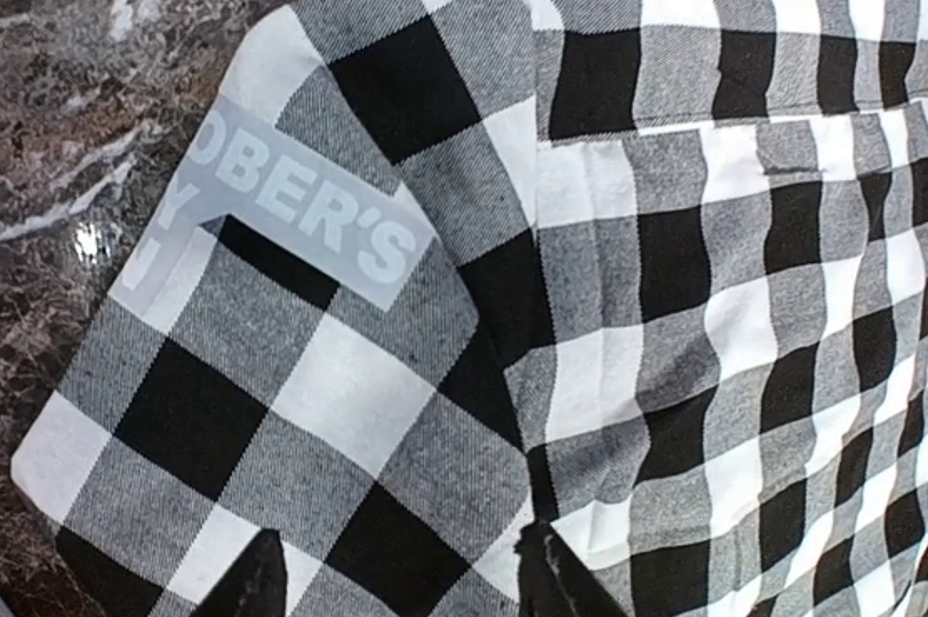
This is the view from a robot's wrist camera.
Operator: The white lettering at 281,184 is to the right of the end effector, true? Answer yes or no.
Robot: no
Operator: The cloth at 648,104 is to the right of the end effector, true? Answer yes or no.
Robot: yes
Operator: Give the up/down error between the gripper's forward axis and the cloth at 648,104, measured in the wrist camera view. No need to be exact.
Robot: Looks like 2 in up.
